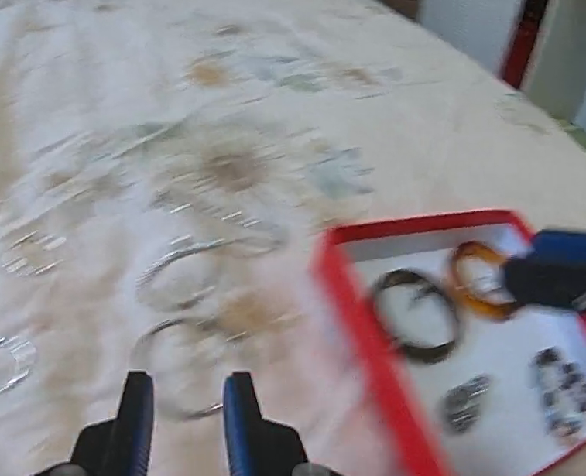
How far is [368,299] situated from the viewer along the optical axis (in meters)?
0.336

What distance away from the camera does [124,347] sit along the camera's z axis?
0.278 meters

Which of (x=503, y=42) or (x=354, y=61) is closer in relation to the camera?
(x=354, y=61)

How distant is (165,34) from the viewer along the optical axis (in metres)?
0.636

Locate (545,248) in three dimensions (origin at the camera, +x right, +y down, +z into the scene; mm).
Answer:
(113, 3, 189)

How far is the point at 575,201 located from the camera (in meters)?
0.493

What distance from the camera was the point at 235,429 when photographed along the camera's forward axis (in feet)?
0.308

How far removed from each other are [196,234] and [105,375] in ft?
0.413

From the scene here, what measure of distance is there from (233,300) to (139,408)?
222 mm

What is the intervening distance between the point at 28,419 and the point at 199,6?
2.468 ft

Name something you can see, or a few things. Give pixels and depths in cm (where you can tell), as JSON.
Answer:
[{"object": "large silver hoop", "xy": [188, 379]}, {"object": "amber bangle", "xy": [478, 282]}, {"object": "red box", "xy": [416, 460], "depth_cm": 23.6}, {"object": "dark bangle", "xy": [416, 325]}, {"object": "beaded bracelet", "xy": [563, 391]}]

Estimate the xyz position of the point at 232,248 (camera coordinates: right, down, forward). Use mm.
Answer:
(-44, 8, 347)

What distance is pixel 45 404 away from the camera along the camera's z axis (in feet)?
0.778

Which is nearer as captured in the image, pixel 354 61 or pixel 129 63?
pixel 129 63

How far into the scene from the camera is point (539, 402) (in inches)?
12.05

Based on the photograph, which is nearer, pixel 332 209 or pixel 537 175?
pixel 332 209

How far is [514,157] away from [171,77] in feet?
1.383

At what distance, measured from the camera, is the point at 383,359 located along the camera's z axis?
0.867ft
